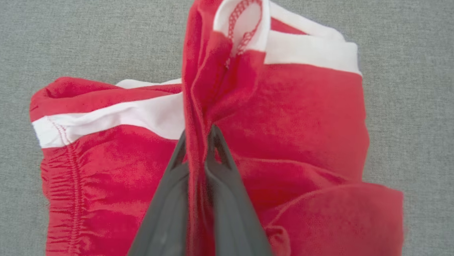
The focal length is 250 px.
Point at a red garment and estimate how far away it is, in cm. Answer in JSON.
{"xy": [271, 85], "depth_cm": 14.4}
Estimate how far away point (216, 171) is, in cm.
7.3
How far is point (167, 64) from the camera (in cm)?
18.6
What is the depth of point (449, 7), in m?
0.17
